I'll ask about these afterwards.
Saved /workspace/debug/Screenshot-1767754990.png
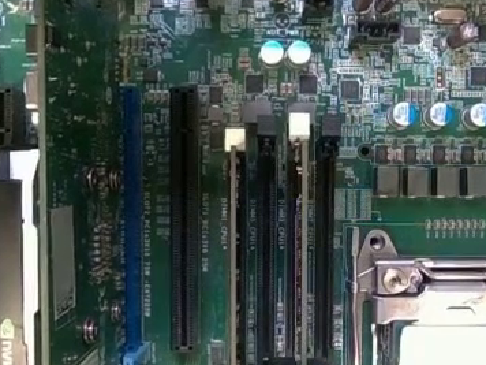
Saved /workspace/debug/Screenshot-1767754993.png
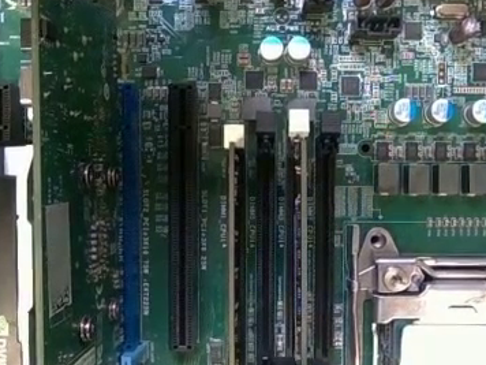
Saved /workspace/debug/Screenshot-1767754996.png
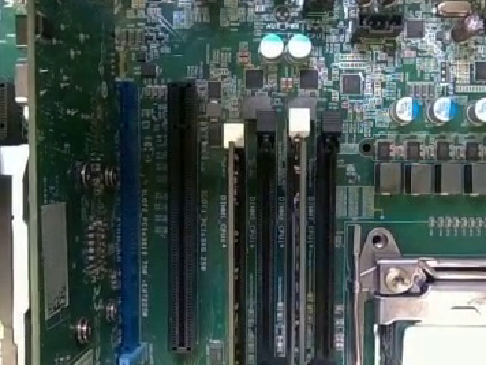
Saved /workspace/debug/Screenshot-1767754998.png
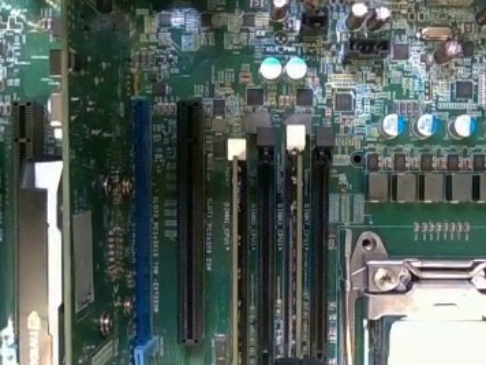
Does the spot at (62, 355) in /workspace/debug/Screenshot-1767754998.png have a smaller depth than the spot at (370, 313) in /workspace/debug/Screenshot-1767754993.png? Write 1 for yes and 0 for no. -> 1
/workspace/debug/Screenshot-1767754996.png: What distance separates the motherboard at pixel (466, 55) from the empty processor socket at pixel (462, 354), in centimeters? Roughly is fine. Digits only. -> 10
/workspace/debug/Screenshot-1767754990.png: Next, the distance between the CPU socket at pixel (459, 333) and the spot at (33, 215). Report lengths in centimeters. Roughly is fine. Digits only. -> 14
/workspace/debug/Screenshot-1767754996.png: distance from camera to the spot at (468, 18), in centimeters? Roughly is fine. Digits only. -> 18
